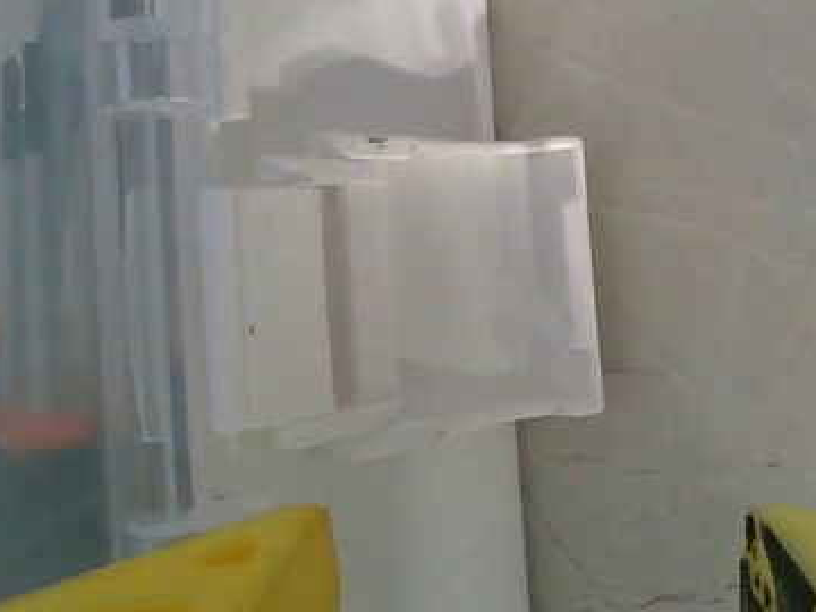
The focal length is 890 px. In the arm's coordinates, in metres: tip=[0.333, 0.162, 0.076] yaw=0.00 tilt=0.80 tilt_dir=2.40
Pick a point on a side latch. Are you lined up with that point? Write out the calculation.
Side latch: at (465, 270)
Spot straight below the gripper: (776, 445)
Gap right in the image ≈ -0.041 m
Gap up in the image ≈ 0.028 m
Image right, in the arm's axes = (cos(yaw), sin(yaw)) = (cos(0.00), sin(0.00)) = (1.000, 0.000)
Image up, in the arm's axes = (-sin(yaw), cos(yaw)) = (0.000, 1.000)
Move = gap right × image right + gap up × image up = -0.041 × (1.000, 0.000) + 0.028 × (0.000, 1.000) = (-0.041, 0.028) m
Goal = tip + move = (0.333, 0.162) + (-0.041, 0.028) = (0.292, 0.190) m
Distance to move = √((-0.041)² + 0.028²) = 0.050 m
Lined up (within 0.02 m)? 0.050 ≥ 0.02, so no
